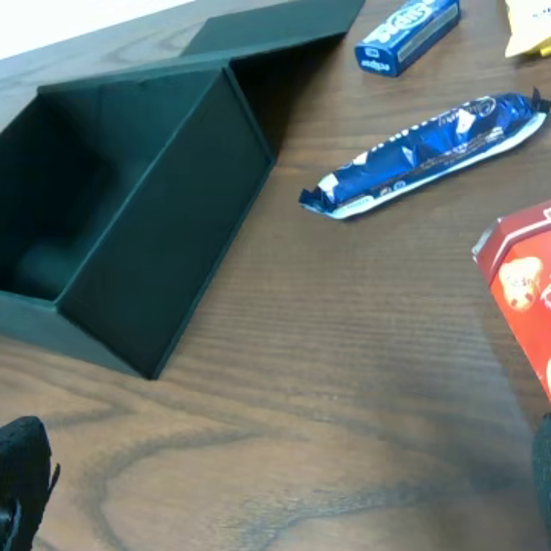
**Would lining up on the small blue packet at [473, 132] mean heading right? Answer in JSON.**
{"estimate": true}

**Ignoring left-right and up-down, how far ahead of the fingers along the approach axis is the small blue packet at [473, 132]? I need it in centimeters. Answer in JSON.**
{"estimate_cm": 21.2}

